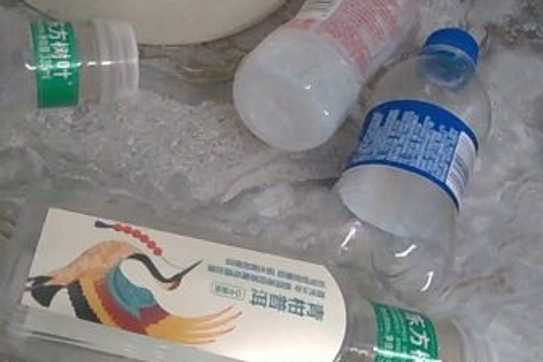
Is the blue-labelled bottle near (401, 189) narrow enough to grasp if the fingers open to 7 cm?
yes

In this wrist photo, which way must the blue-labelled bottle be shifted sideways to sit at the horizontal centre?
left

